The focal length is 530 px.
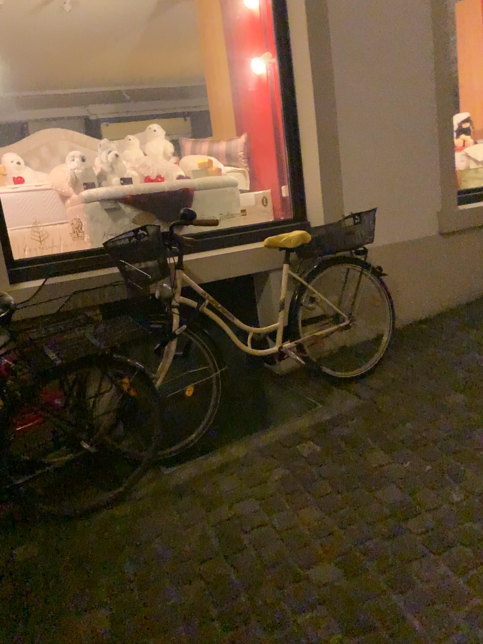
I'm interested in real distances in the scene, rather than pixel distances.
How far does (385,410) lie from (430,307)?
55.4 inches

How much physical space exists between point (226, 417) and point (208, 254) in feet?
2.97

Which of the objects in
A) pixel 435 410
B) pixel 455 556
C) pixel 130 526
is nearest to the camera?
pixel 455 556

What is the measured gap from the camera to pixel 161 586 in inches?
70.4

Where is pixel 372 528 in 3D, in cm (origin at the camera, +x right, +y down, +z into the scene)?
(47, 76, 189)

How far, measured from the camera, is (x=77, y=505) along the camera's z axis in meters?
2.23

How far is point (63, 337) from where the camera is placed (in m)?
1.97

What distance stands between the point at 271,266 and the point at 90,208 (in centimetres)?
106

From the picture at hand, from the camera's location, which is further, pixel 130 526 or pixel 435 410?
pixel 435 410

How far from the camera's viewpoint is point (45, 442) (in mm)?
2068

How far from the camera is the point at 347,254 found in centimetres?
303

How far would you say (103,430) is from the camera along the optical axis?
7.27ft

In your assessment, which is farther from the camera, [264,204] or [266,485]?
[264,204]

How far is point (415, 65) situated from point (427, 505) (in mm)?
2792

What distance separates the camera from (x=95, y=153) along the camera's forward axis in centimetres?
288

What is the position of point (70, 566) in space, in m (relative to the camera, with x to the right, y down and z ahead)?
(-0.62, 0.91, 1.93)

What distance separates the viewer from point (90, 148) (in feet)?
9.40

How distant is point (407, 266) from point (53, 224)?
2.31m

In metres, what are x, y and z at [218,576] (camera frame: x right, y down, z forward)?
(-0.07, 0.88, 1.79)

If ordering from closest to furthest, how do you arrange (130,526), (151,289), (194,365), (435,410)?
(130,526)
(151,289)
(435,410)
(194,365)

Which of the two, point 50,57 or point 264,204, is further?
point 264,204

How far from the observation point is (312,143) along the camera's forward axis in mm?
3221

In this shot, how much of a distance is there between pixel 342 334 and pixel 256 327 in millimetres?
505
